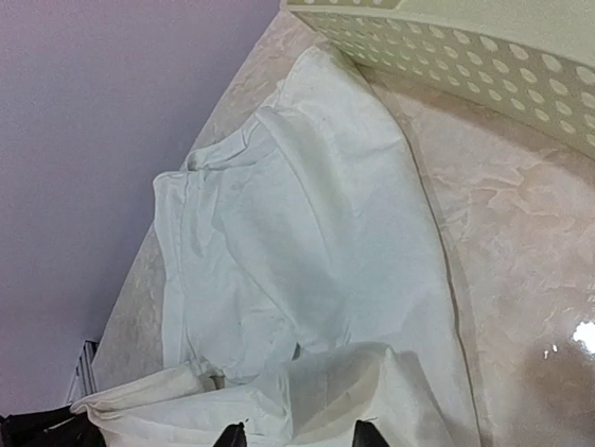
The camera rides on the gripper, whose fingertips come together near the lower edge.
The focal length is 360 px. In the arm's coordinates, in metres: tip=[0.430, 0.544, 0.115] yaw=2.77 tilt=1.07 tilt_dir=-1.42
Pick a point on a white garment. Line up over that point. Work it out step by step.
White garment: pixel (297, 234)
Where the gripper would land: (418, 420)
Error right in the picture ≈ -0.079 m
Error up in the picture ≈ 0.127 m
Picture right, in the arm's axes = (cos(yaw), sin(yaw)) = (cos(2.77), sin(2.77)) = (-0.932, 0.363)
Picture up, in the arm's axes = (-sin(yaw), cos(yaw)) = (-0.363, -0.932)
Move = error right × picture right + error up × picture up = -0.079 × (-0.932, 0.363) + 0.127 × (-0.363, -0.932) = (0.028, -0.147) m
New position = tip + move = (0.430, 0.544) + (0.028, -0.147) = (0.458, 0.397) m
Length of the move = √(0.028² + (-0.147)²) = 0.150 m
Lined up to begin with (within 0.02 m)? 0.150 ≥ 0.02, so no
